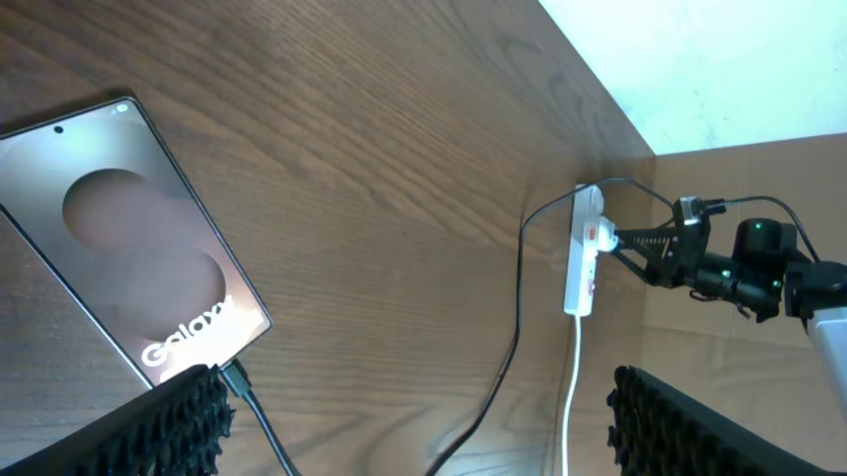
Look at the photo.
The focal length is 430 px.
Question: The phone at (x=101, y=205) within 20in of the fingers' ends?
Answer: yes

